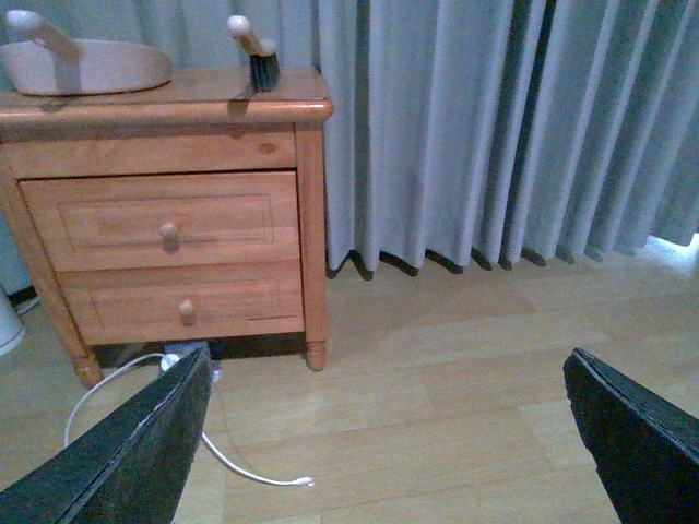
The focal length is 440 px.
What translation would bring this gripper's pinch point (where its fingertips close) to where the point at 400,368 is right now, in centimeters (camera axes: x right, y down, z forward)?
(9.6, 18.5, 79.3)

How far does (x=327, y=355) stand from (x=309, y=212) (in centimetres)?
36.8

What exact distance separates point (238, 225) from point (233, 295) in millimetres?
130

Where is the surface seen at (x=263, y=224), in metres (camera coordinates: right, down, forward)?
(-0.134, -0.067, 0.681)

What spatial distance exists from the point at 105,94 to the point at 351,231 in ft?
1.86

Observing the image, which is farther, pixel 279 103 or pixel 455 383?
pixel 455 383

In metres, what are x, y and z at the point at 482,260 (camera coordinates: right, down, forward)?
(0.361, -0.019, 1.185)

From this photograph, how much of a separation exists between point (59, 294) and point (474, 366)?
2.529 feet

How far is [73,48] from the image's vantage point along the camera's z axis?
56.2cm

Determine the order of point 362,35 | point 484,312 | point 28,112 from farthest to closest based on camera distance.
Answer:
point 484,312
point 362,35
point 28,112

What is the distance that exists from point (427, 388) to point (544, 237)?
1.660 feet

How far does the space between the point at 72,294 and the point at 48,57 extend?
0.35m

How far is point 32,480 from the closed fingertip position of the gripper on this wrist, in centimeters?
6.6

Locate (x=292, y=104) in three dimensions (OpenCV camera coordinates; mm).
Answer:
(-78, -221, 587)

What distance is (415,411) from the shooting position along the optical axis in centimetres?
79.9

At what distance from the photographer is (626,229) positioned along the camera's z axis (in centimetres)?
112.5

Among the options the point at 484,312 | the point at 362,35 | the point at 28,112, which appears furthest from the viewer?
the point at 484,312

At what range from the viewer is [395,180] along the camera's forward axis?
0.99 m

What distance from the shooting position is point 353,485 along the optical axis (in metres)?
0.67

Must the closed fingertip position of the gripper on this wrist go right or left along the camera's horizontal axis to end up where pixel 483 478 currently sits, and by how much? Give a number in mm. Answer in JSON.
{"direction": "right", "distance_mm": 203}

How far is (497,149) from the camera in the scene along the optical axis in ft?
3.19

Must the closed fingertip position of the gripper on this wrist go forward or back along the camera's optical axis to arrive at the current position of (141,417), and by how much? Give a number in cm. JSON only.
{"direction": "back", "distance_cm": 2.5}

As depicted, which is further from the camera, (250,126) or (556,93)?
(556,93)

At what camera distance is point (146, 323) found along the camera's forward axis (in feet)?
2.43

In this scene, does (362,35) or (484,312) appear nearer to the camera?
(362,35)

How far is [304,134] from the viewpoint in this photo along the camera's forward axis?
613mm

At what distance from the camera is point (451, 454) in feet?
2.36
